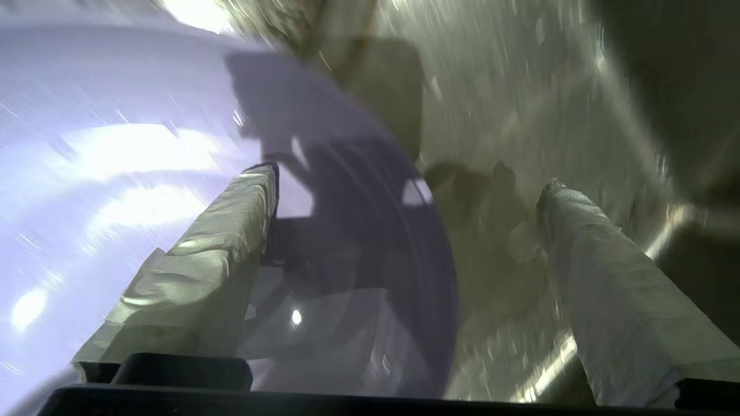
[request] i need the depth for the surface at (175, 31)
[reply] Around 11.8 cm.
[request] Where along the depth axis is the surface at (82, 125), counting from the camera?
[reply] Maybe 11.6 cm.
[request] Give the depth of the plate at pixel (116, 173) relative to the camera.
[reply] Close to 12.2 cm.
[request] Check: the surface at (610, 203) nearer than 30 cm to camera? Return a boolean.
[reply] True
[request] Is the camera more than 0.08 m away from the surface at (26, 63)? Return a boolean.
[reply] True
